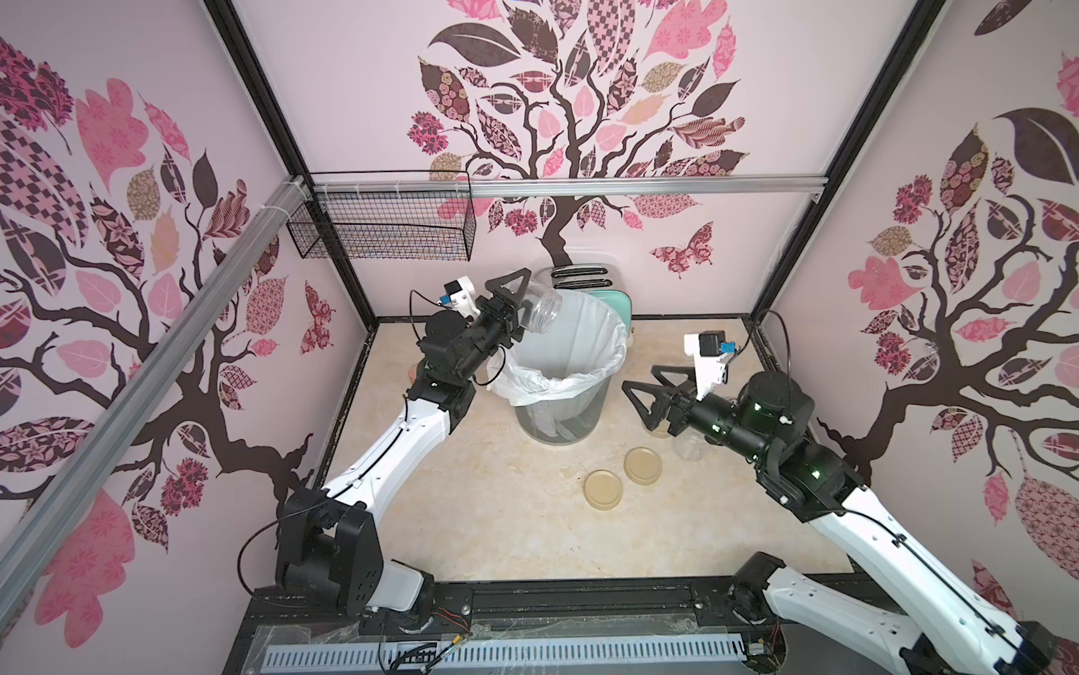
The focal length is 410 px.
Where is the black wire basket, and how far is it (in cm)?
(372, 215), 96.2 cm
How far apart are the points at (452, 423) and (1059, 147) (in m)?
0.903
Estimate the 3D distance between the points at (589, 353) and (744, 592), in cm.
52.4
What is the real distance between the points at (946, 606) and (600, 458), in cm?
61.4
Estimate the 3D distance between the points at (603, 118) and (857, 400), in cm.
78.3
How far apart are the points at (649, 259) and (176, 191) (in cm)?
99.8
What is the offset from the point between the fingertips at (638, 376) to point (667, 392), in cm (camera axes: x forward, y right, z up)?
-10.0, 1.7, -1.6
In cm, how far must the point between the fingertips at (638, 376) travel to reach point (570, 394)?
16.0
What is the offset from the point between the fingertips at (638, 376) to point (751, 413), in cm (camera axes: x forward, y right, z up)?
-15.5, 10.1, -3.5
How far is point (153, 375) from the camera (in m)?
0.552
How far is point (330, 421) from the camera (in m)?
1.064
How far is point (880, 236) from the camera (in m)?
0.824
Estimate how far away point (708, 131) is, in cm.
87.9
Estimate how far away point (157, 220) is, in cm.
58.9
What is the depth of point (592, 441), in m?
0.982
